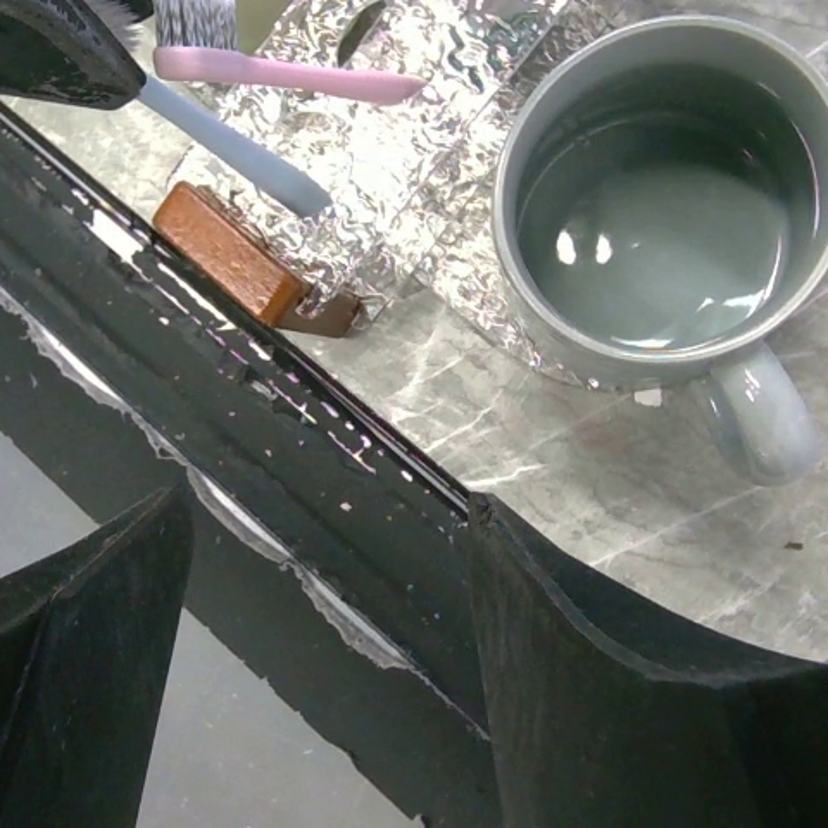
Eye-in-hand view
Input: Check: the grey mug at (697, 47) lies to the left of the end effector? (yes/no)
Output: No.
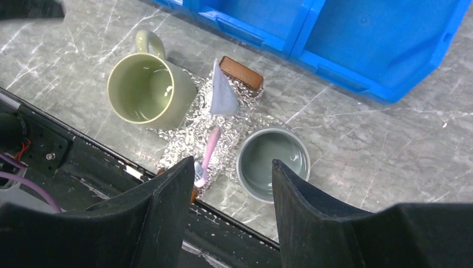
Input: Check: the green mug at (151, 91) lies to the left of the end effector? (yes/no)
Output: Yes.
